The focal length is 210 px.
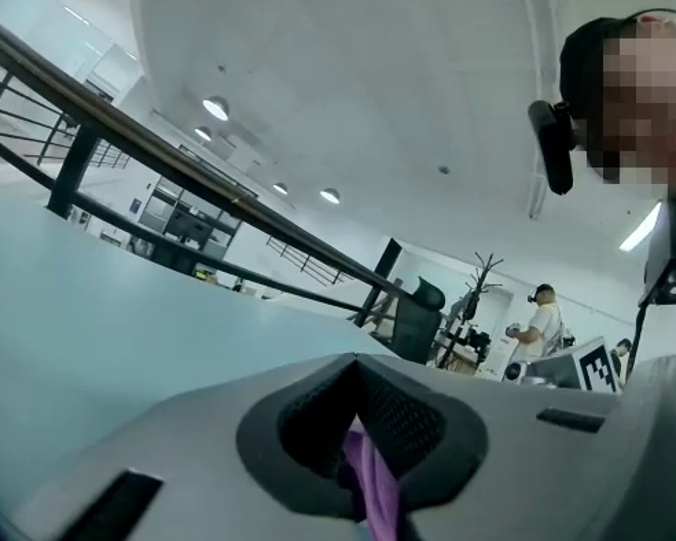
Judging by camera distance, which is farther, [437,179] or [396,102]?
[437,179]

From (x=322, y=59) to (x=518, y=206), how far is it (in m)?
4.42

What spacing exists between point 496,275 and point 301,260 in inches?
203.79

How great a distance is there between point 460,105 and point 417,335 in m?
2.96

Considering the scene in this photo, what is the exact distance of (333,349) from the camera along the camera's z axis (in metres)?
0.59

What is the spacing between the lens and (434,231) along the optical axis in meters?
4.10

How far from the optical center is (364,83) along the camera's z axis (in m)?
2.41

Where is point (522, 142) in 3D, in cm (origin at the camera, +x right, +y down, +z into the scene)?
(253.7, -173.3, 189.1)

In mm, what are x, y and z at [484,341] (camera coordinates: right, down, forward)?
(3864, 2010, 4738)

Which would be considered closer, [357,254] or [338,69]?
[338,69]

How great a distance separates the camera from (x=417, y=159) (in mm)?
3568

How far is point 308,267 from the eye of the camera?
6.14m

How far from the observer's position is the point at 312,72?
250.1cm

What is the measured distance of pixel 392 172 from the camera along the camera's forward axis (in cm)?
427.9

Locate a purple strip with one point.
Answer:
[373,495]

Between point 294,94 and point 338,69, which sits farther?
point 294,94

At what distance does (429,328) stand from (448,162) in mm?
3262

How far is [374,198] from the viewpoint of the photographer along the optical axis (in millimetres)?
5041
